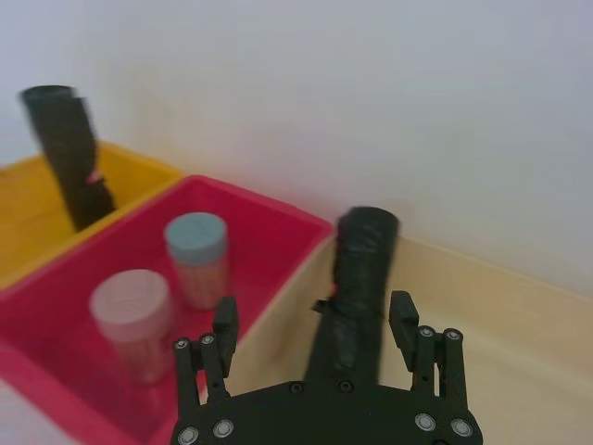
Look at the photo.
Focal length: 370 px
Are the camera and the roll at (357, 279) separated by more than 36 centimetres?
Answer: No.
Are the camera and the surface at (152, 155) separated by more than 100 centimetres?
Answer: No.
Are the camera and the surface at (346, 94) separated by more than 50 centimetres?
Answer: No.
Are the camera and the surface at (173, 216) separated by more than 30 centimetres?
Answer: Yes.
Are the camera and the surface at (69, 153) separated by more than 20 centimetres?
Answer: Yes.
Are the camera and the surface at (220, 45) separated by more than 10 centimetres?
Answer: Yes.
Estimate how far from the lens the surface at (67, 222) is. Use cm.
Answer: About 43.3 centimetres.
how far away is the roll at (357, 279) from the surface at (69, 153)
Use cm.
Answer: About 29.9 centimetres.
